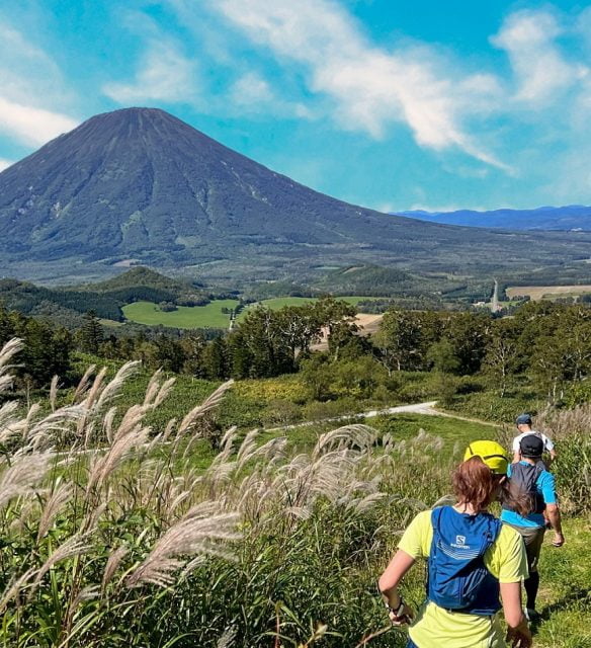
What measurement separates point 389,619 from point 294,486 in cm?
95

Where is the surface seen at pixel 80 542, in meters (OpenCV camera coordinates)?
(-0.75, 0.76, 1.95)

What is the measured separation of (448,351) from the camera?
155 feet

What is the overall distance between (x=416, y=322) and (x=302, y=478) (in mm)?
50257

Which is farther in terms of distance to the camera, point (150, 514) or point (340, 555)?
point (340, 555)

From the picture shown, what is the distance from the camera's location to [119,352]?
171ft

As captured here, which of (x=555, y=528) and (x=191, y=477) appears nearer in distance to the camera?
(x=191, y=477)

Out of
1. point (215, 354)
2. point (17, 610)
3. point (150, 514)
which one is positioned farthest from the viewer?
point (215, 354)

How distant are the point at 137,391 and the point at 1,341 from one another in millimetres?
8467

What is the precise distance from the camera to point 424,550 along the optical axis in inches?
107

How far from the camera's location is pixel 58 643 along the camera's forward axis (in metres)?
2.04

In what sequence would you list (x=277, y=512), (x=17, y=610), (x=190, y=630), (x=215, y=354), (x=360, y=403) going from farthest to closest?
(x=215, y=354), (x=360, y=403), (x=277, y=512), (x=190, y=630), (x=17, y=610)

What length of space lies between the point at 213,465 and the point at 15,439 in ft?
4.19

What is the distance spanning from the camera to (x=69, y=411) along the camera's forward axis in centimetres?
230

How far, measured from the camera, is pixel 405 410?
3547cm

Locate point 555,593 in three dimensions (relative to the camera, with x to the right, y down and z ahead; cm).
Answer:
(231, 240, 495)

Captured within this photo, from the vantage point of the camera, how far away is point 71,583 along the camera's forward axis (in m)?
2.12

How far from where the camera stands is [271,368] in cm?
4941

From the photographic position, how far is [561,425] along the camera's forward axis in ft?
30.8

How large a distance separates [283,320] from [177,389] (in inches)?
699

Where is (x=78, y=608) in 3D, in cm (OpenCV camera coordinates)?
(-83, 109, 214)

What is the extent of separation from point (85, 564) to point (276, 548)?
1.51 metres

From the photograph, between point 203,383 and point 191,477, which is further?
point 203,383
